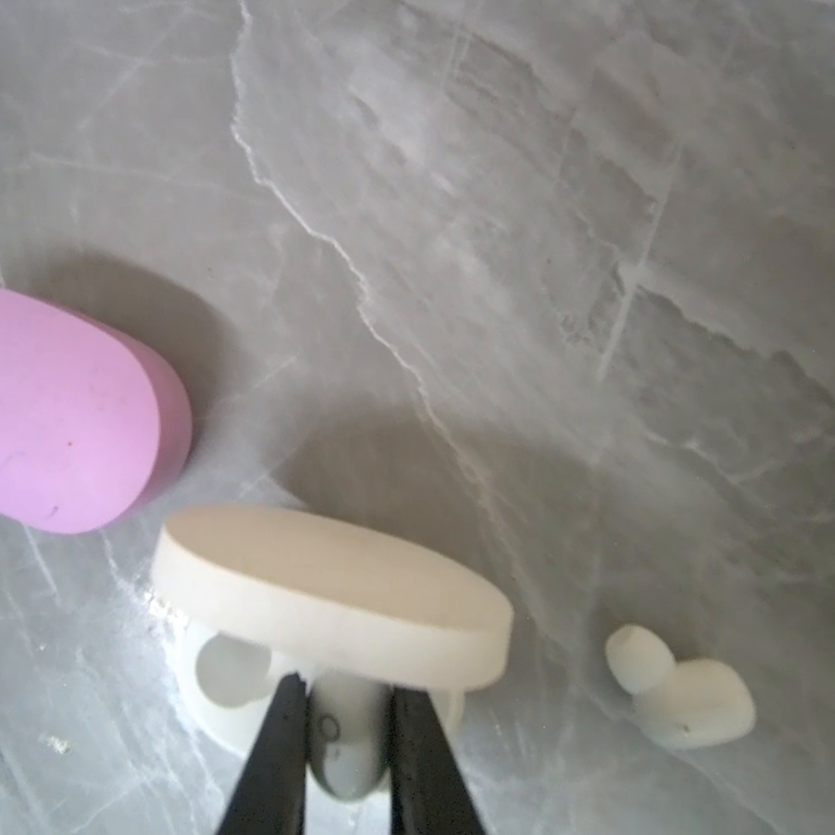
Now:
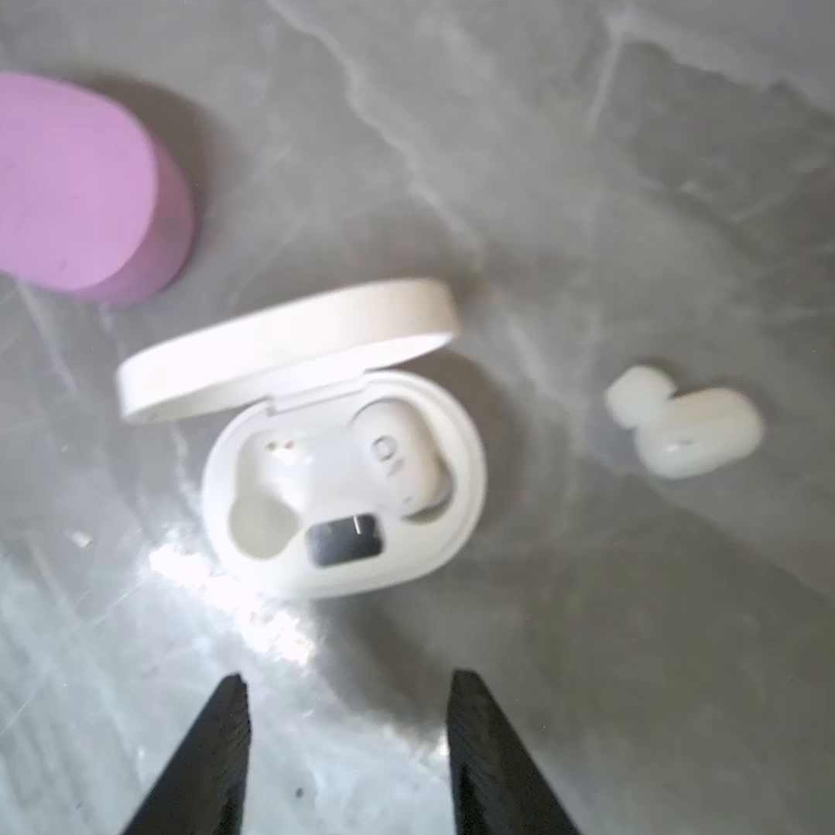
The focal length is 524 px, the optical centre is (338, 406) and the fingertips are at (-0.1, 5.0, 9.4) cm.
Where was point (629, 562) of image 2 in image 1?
[619, 804]
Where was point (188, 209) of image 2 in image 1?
[189, 420]
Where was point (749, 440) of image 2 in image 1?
[743, 727]
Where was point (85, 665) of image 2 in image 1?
out of view
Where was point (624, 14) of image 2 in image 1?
[638, 265]
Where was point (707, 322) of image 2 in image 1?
[703, 578]
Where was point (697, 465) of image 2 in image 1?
[692, 743]
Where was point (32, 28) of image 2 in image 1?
[16, 190]
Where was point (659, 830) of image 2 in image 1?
out of view
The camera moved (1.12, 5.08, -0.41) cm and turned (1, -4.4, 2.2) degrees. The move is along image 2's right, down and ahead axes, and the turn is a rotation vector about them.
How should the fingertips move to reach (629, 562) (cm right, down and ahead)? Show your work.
Same point in image 1: (619, 804)
Lens distortion: small
Without the rotation = (619, 804) rotated by (-1, 4.4, -2.2) degrees = (694, 826)
Parallax in y = 826 − 562 = 264 px
Pixels from centre = 826 − 406 = 420 px
Depth = (focal length × move down − pixels from centre × move ahead) ÷ parallax = (524 × 5.08 − 420 × (-0.41)) ÷ 264 = (2661.92 − (-172.2)) ÷ 264 = 2834.12 ÷ 264 = 10.7 cm
Right of the camera ≈ 5.9 cm
Down from the camera ≈ 3.0 cm
From the fingertips = (right, down, depth) − fingertips = (5.9, 3.0, 10.7) − (-0.1, 5.0, 9.4) = (6.0, -2.0, 1.3) cm
Between the fingers? no
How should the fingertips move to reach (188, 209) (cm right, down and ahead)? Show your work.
Same point in image 1: (189, 420)
Lens distortion: small
Without the rotation = (189, 420) rotated by (-1, 4.4, -2.2) degrees = (232, 434)
Parallax in y = 434 − 209 = 225 px
Pixels from centre = 434 − 406 = 28 px
Depth = (focal length × move down − pixels from centre × move ahead) ÷ parallax = (524 × 5.08 − 28 × (-0.41)) ÷ 225 = (2661.92 − (-11.48)) ÷ 225 = 2673.4 ÷ 225 = 11.9 cm
Right of the camera ≈ -3.4 cm
Down from the camera ≈ -4.2 cm
From the fingertips = (right, down, depth) − fingertips = (-3.4, -4.2, 11.9) − (-0.1, 5.0, 9.4) = (-3.3, -9.2, 2.5) cm
Between the fingers? no
